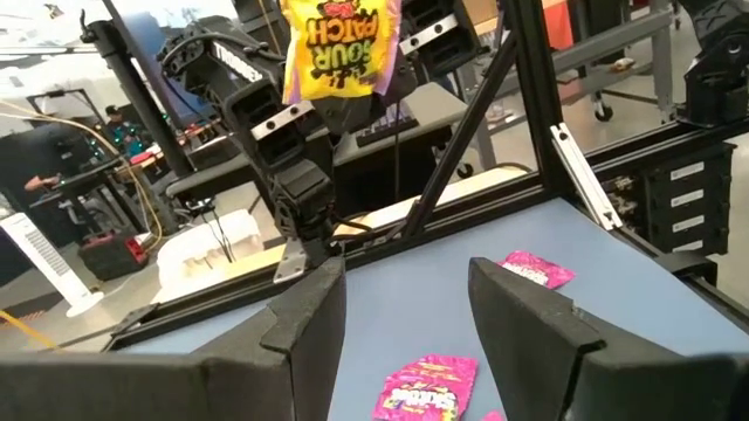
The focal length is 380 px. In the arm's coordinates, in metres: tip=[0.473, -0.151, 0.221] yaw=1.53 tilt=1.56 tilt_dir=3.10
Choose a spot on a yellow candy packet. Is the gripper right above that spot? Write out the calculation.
Yellow candy packet: at (344, 29)
Going straight down, the gripper lands: below the image
Offset right in the image ≈ 0.002 m
Offset up in the image ≈ 0.090 m
Image right, in the arm's axes = (cos(yaw), sin(yaw)) = (cos(1.53), sin(1.53)) = (0.041, 0.999)
Image up, in the arm's axes = (-sin(yaw), cos(yaw)) = (-0.999, 0.041)
Move = offset right · image right + offset up · image up = 0.002 · (0.041, 0.999) + 0.090 · (-0.999, 0.041) = (-0.090, 0.006) m
Goal = tip + move = (0.473, -0.151) + (-0.090, 0.006) = (0.383, -0.145) m
Distance to move = √((-0.090)² + 0.006²) = 0.090 m
Lined up (within 0.02 m)? 0.090 ≥ 0.02, so no
